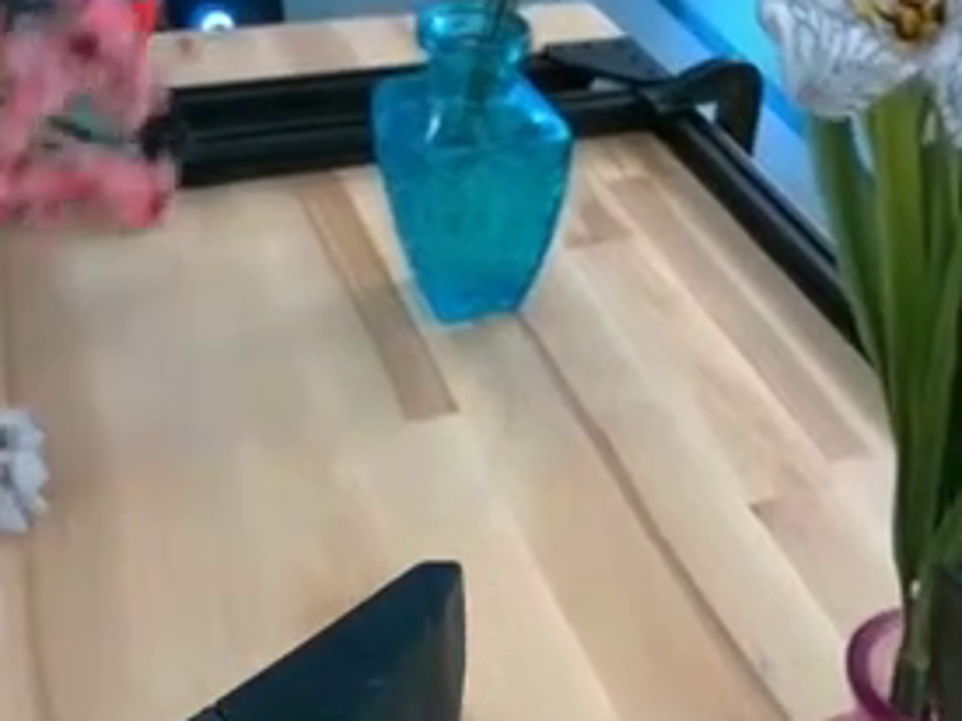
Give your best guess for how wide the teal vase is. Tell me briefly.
About 0.082 m, judging by the image.
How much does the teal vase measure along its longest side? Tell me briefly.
My estimate is 0.129 m.
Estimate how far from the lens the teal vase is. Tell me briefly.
Close to 0.454 m.
